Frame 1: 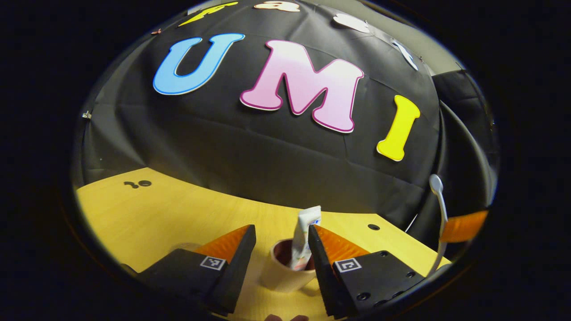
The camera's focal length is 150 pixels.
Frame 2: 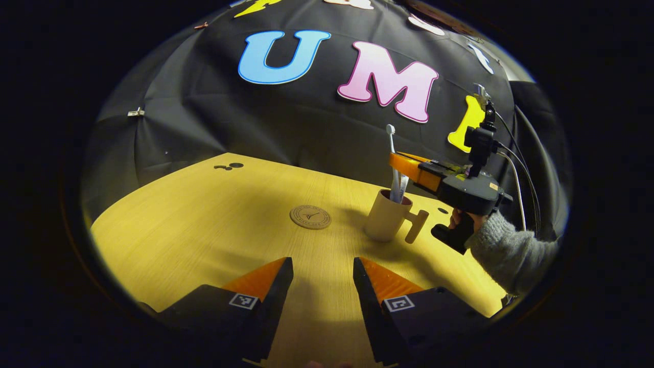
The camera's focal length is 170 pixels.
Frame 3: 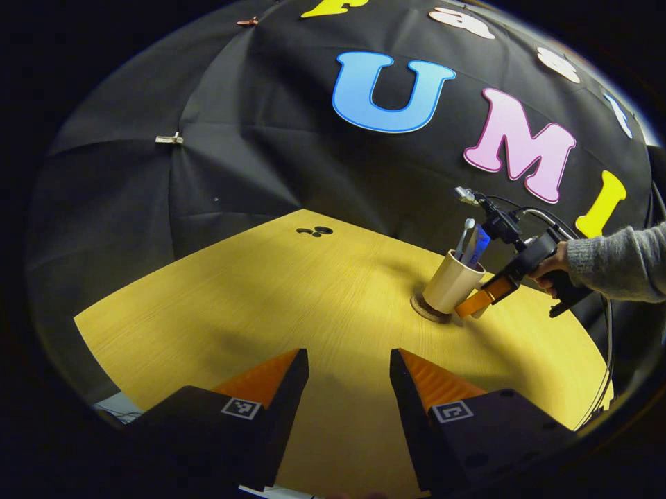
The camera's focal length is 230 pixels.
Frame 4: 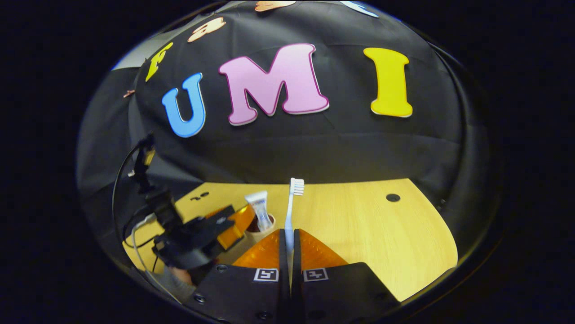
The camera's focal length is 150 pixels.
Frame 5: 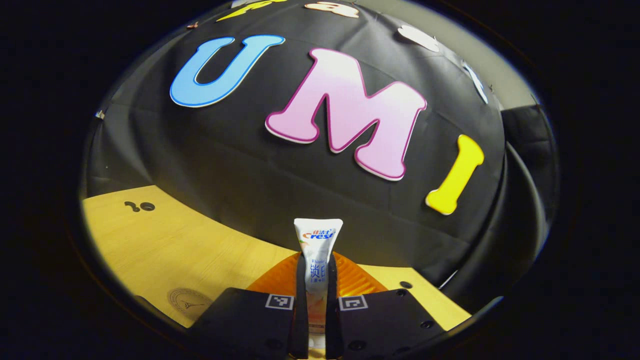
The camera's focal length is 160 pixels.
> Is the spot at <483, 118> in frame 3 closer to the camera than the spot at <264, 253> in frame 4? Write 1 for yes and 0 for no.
0
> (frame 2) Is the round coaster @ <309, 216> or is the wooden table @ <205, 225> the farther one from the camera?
the round coaster
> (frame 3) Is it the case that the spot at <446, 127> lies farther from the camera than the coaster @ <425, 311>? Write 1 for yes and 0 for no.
1
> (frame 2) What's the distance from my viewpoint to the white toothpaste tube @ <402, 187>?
about 31.5 centimeters
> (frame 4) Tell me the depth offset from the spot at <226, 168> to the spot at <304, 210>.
about -21.9 centimeters
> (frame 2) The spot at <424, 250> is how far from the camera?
about 32.4 centimeters
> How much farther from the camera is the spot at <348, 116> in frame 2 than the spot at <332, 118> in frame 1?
11.8 centimeters
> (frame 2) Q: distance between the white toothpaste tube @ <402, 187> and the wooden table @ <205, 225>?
about 40.0 centimeters
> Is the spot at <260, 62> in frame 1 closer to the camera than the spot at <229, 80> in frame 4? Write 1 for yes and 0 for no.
1
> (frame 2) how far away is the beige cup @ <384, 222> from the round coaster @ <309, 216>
about 16.6 centimeters
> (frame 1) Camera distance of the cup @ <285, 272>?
about 12.5 centimeters
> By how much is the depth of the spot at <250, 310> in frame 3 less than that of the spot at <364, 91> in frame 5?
5.9 centimeters
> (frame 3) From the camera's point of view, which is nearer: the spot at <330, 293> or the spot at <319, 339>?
the spot at <319, 339>
